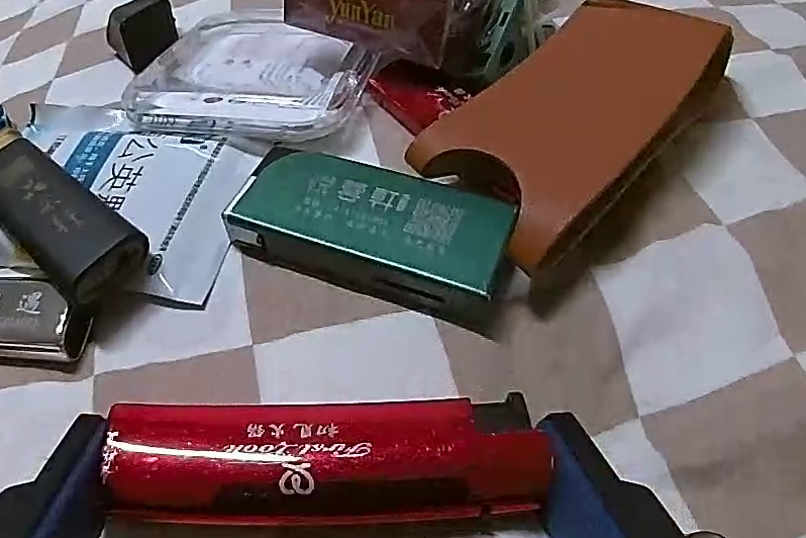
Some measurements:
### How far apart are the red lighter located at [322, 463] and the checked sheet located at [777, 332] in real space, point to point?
Around 3.9 in, point to point.

